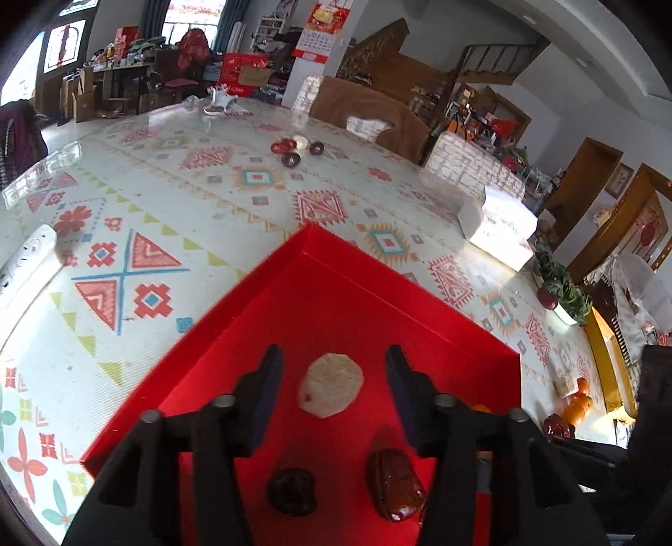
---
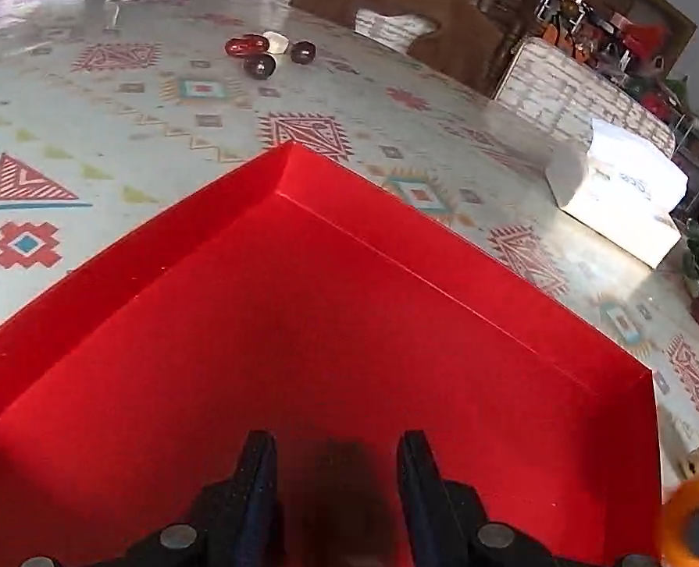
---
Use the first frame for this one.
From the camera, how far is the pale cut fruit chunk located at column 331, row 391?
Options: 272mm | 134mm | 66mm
134mm

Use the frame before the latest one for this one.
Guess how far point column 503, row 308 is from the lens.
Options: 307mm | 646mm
307mm

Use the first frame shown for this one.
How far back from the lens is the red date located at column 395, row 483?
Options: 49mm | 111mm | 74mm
111mm

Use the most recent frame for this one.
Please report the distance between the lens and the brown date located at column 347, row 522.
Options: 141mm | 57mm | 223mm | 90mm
141mm

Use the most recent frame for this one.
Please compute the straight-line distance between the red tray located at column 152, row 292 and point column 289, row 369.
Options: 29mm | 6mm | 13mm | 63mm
63mm

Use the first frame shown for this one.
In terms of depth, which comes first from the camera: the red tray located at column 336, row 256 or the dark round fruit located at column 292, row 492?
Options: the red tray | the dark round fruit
the dark round fruit

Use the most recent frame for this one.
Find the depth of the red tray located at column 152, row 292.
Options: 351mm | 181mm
181mm

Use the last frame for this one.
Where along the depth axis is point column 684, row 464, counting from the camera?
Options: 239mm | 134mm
239mm

